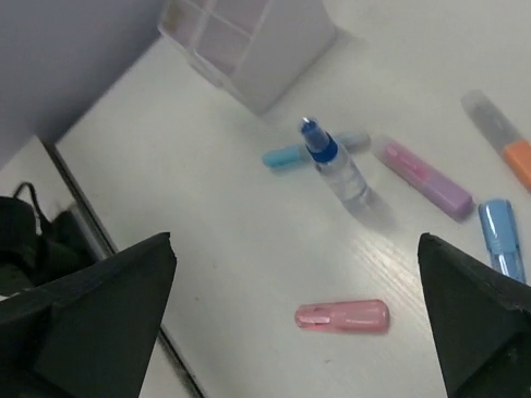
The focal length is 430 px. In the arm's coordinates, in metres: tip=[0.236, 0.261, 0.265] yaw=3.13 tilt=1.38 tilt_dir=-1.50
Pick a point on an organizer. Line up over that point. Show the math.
Organizer: pixel (222, 1)
Going straight down, the gripper lands at: (421, 346)
Offset right in the picture: about -0.170 m
Offset up in the picture: about 0.382 m
Picture right, in the arm's axes = (cos(yaw), sin(yaw)) = (cos(3.13), sin(3.13)) = (-1.000, 0.012)
Picture up, in the arm's axes = (-sin(yaw), cos(yaw)) = (-0.012, -1.000)
Move = offset right * picture right + offset up * picture up = -0.170 * (-1.000, 0.012) + 0.382 * (-0.012, -1.000) = (0.165, -0.384) m
Goal = tip + move = (0.236, 0.261) + (0.165, -0.384) = (0.401, -0.123) m
Length of the move = sqrt(0.165^2 + (-0.384)^2) = 0.418 m
Lined up before the move (within 0.02 m)? 0.418 >= 0.02, so no
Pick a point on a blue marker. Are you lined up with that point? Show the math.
Blue marker: pixel (499, 229)
Going straight down, the gripper lands at: (421, 346)
Offset right in the picture: about 0.077 m
Offset up in the picture: about 0.086 m
Picture right, in the arm's axes = (cos(yaw), sin(yaw)) = (cos(3.13), sin(3.13)) = (-1.000, 0.012)
Picture up, in the arm's axes = (-sin(yaw), cos(yaw)) = (-0.012, -1.000)
Move = offset right * picture right + offset up * picture up = 0.077 * (-1.000, 0.012) + 0.086 * (-0.012, -1.000) = (-0.078, -0.085) m
Goal = tip + move = (0.236, 0.261) + (-0.078, -0.085) = (0.158, 0.176) m
Length of the move = sqrt((-0.078)^2 + (-0.085)^2) = 0.115 m
Lined up (within 0.02 m)? 0.115 >= 0.02, so no
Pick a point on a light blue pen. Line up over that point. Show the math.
Light blue pen: pixel (286, 158)
Going straight down, the gripper lands at: (421, 346)
Offset right in the picture: about -0.119 m
Offset up in the picture: about 0.198 m
Picture right, in the arm's axes = (cos(yaw), sin(yaw)) = (cos(3.13), sin(3.13)) = (-1.000, 0.012)
Picture up, in the arm's axes = (-sin(yaw), cos(yaw)) = (-0.012, -1.000)
Move = offset right * picture right + offset up * picture up = -0.119 * (-1.000, 0.012) + 0.198 * (-0.012, -1.000) = (0.117, -0.199) m
Goal = tip + move = (0.236, 0.261) + (0.117, -0.199) = (0.353, 0.062) m
Length of the move = sqrt(0.117^2 + (-0.199)^2) = 0.231 m
Lined up before the move (within 0.02 m)? 0.231 >= 0.02, so no
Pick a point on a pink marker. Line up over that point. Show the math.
Pink marker: pixel (444, 192)
Going straight down, the gripper lands at: (421, 346)
Offset right in the picture: about 0.038 m
Offset up in the picture: about 0.126 m
Picture right, in the arm's axes = (cos(yaw), sin(yaw)) = (cos(3.13), sin(3.13)) = (-1.000, 0.012)
Picture up, in the arm's axes = (-sin(yaw), cos(yaw)) = (-0.012, -1.000)
Move = offset right * picture right + offset up * picture up = 0.038 * (-1.000, 0.012) + 0.126 * (-0.012, -1.000) = (-0.040, -0.126) m
Goal = tip + move = (0.236, 0.261) + (-0.040, -0.126) = (0.196, 0.135) m
Length of the move = sqrt((-0.040)^2 + (-0.126)^2) = 0.132 m
Lined up before the move (within 0.02 m)? 0.132 >= 0.02, so no
